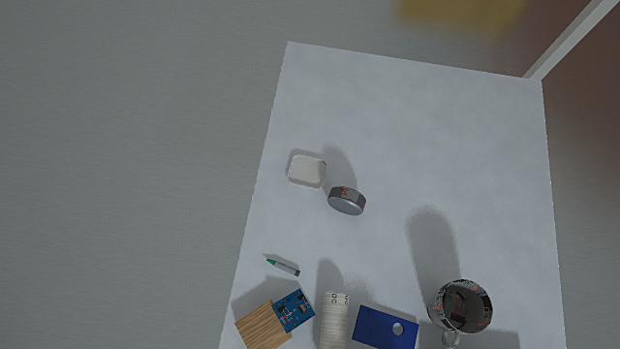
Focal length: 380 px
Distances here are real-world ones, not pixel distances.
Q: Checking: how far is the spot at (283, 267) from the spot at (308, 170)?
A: 24.2cm
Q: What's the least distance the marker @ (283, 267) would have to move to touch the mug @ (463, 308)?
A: 27.9cm
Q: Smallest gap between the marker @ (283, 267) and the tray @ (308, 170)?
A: 18.3cm
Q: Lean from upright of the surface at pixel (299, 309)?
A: 64°
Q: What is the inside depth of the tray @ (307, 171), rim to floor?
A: 1.0cm
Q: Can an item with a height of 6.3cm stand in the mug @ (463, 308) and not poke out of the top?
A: yes
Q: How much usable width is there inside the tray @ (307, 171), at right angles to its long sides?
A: 7.4cm
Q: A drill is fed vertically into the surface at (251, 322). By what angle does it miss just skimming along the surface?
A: 90°
